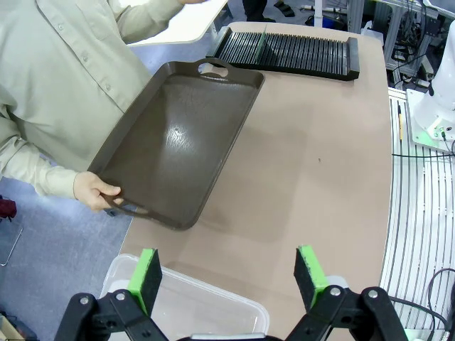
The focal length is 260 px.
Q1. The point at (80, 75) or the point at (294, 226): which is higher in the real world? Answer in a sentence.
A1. It's the point at (80, 75).

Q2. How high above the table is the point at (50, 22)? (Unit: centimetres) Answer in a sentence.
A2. Its height is 42.2 cm.

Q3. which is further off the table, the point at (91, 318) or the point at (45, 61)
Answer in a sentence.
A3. It's the point at (91, 318).

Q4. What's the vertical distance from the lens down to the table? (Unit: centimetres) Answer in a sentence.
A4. It's 54.7 cm up.

